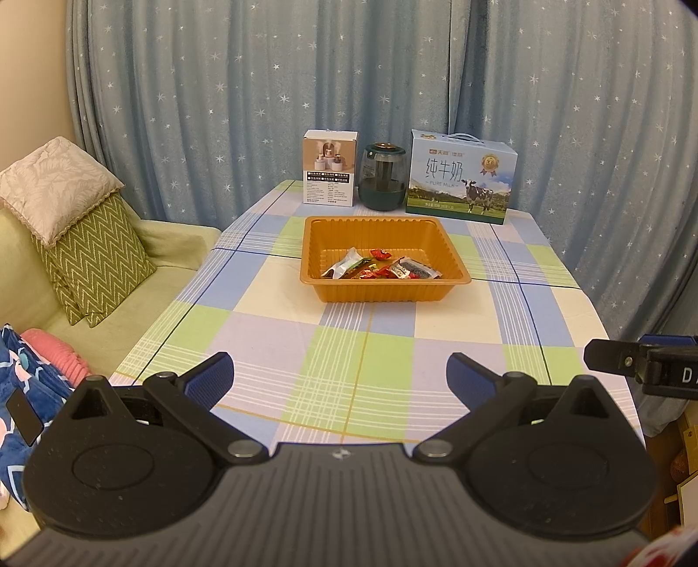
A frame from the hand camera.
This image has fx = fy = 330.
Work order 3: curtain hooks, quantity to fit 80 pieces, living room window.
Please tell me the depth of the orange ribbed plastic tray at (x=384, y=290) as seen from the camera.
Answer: Seen from the camera, the orange ribbed plastic tray at (x=384, y=290) lies at a depth of 515 millimeters.
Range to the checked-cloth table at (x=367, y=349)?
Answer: Looking through the camera, the checked-cloth table at (x=367, y=349) is about 461 millimeters away.
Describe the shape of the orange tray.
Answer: The orange tray is rectangular with rounded corners.
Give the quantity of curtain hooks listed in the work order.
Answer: 80 pieces
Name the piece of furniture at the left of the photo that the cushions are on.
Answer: A pale green sofa
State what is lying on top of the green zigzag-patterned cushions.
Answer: A pale, cream-coloured cushion is resting on top of them.
